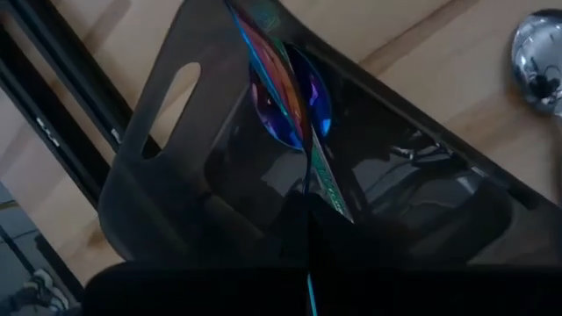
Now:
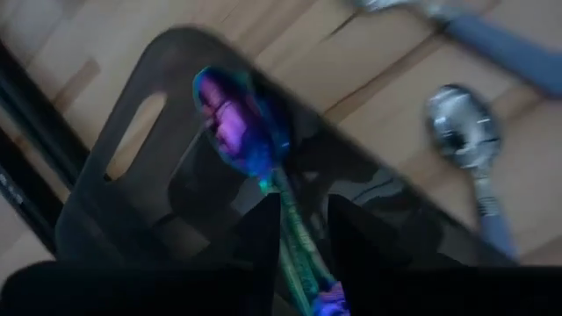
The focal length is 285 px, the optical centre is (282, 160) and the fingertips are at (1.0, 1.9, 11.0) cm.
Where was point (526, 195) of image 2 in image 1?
out of view
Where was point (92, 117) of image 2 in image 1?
[125, 64]
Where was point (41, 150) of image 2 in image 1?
[78, 97]
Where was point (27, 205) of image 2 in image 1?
[64, 150]
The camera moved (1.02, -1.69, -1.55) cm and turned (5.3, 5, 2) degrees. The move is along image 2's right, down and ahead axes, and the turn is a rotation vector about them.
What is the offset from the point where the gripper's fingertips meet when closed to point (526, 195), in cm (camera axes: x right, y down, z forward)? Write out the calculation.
In image 1: out of view, so can't triangulate
Estimated depth ≈ 16.7 cm
Right of the camera ≈ 14.5 cm
Down from the camera ≈ 2.1 cm
Offset = (right, down, depth) - fingertips = (14.5, 2.1, 16.7) - (1.0, 1.9, 11.0) = (13.5, 0.2, 5.7) cm
If I closed now, would that point be between the fingertips? no
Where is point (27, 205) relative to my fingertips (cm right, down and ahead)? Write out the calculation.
In image 1: (64, 150)
Lens distortion: small
Corrected for the turn = (64, 150) rotated by (-5.3, -5, -2) degrees = (21, 185)
Disparity in y = 185 - 205 = -20 px
Pixels from centre = 185 - 160 = 25 px
Depth = (focal length · move down - pixels from centre · move ahead) / disparity = (285 · (-1.69) - 25 · (-1.55)) / (-20) = (-481.65 - (-38.75)) / (-20) = -442.9 / (-20) = 22.1 cm
Right of the camera ≈ -20.1 cm
Down from the camera ≈ 3.6 cm
Offset = (right, down, depth) - fingertips = (-20.1, 3.6, 22.1) - (1.0, 1.9, 11.0) = (-21.1, 1.7, 11.1) cm
If I closed now, would that point be between the fingertips? no
